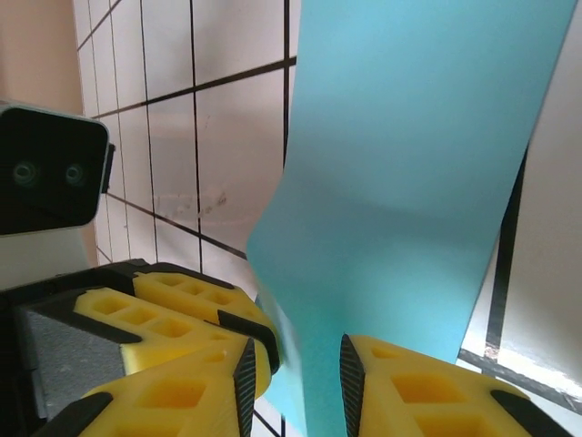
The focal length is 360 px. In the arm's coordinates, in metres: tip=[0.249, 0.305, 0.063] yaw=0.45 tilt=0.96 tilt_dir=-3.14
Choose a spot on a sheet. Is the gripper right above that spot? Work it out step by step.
Sheet: at (409, 182)
Spot straight below the gripper: (415, 310)
Error right in the picture: about -0.002 m
Error up in the picture: about 0.043 m
Picture right, in the arm's axes = (cos(yaw), sin(yaw)) = (cos(0.45), sin(0.45)) = (0.900, 0.435)
Picture up, in the arm's axes = (-sin(yaw), cos(yaw)) = (-0.435, 0.900)
Move = error right * picture right + error up * picture up = -0.002 * (0.900, 0.435) + 0.043 * (-0.435, 0.900) = (-0.021, 0.038) m
Target = tip + move = (0.249, 0.305) + (-0.021, 0.038) = (0.228, 0.343) m
Distance to move = sqrt((-0.021)^2 + 0.038^2) = 0.043 m
Lined up (within 0.02 m)? 0.043 >= 0.02, so no
